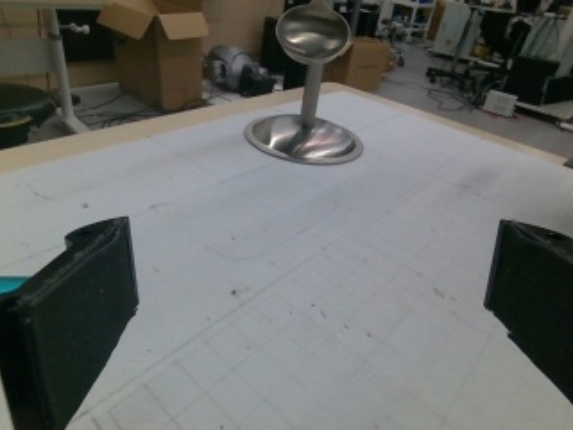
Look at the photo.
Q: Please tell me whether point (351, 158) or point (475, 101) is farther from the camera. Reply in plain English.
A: Out of point (351, 158) and point (475, 101), the one further from the camera is point (475, 101).
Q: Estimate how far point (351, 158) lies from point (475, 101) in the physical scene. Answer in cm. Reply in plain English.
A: Point (475, 101) and point (351, 158) are 338.7 cm apart.
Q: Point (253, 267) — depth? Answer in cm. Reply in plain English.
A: The camera sees point (253, 267) at a depth of 27.5 cm.
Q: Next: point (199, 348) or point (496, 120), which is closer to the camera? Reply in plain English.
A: Weighing point (199, 348) against point (496, 120) for camera distance, the nearer is point (199, 348).
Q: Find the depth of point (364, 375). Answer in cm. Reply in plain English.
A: Relative to the camera, point (364, 375) sits at a depth of 21.4 cm.
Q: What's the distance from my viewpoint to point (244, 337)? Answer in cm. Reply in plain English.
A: From the viewpoint of this photo, point (244, 337) is 22.3 cm away.
